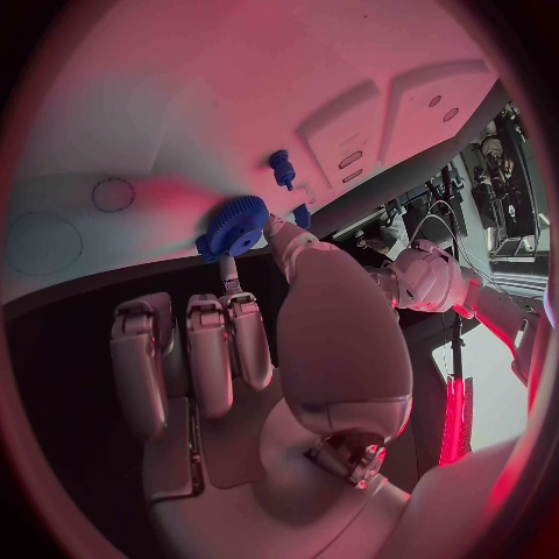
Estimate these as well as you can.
Q: I want to know how far the point at column 368, row 141 is from the camera.
A: 9.7 centimeters.
Q: How far is the point at column 282, row 190 from where the picture was taken?
A: 14.5 centimeters.
Q: Work out how far the point at column 249, row 125 is from the camera's viewpoint.
A: 6.5 centimeters.
Q: In three-dimensional space, how far apart are the point at column 368, row 141 and the point at column 249, row 125?
A: 10.0 centimeters.
Q: How far away does the point at column 185, row 239 sit from the point where this was shot?
A: 13.9 centimeters.
